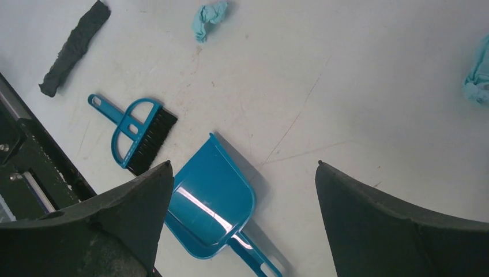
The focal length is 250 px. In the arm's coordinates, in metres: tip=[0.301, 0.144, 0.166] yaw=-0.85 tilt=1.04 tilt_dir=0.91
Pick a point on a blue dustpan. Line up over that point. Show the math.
Blue dustpan: pixel (211, 209)
Going straight down, the gripper lands at: (283, 167)
Offset right in the image ≈ -0.093 m
Offset up in the image ≈ -0.054 m
Image right, in the arm's axes = (cos(yaw), sin(yaw)) = (cos(-0.85), sin(-0.85)) = (0.660, -0.751)
Image up, in the arm's axes = (-sin(yaw), cos(yaw)) = (0.751, 0.660)
Move = offset right × image right + offset up × image up = -0.093 × (0.660, -0.751) + (-0.054) × (0.751, 0.660) = (-0.102, 0.034) m
Target = tip + move = (0.301, 0.144) + (-0.102, 0.034) = (0.199, 0.178) m
Length of the move = √((-0.102)² + 0.034²) = 0.108 m
Lined up already (within 0.02 m)? 0.108 ≥ 0.02, so no
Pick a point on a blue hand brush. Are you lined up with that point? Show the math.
Blue hand brush: pixel (148, 138)
Going straight down, the gripper lands at: (283, 167)
Offset right in the image ≈ -0.190 m
Offset up in the image ≈ 0.041 m
Image right, in the arm's axes = (cos(yaw), sin(yaw)) = (cos(-0.85), sin(-0.85)) = (0.660, -0.751)
Image up, in the arm's axes = (-sin(yaw), cos(yaw)) = (0.751, 0.660)
Move = offset right × image right + offset up × image up = -0.190 × (0.660, -0.751) + 0.041 × (0.751, 0.660) = (-0.095, 0.170) m
Target = tip + move = (0.301, 0.144) + (-0.095, 0.170) = (0.206, 0.314) m
Length of the move = √((-0.095)² + 0.170²) = 0.195 m
Lined up (within 0.02 m)? 0.195 ≥ 0.02, so no
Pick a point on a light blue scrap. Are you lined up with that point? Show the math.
Light blue scrap: pixel (211, 12)
Going straight down, the gripper lands at: (283, 167)
Offset right in the image ≈ -0.086 m
Offset up in the image ≈ 0.198 m
Image right, in the arm's axes = (cos(yaw), sin(yaw)) = (cos(-0.85), sin(-0.85)) = (0.660, -0.751)
Image up, in the arm's axes = (-sin(yaw), cos(yaw)) = (0.751, 0.660)
Move = offset right × image right + offset up × image up = -0.086 × (0.660, -0.751) + 0.198 × (0.751, 0.660) = (0.092, 0.195) m
Target = tip + move = (0.301, 0.144) + (0.092, 0.195) = (0.393, 0.339) m
Length of the move = √(0.092² + 0.195²) = 0.216 m
Lined up (within 0.02 m)? 0.216 ≥ 0.02, so no
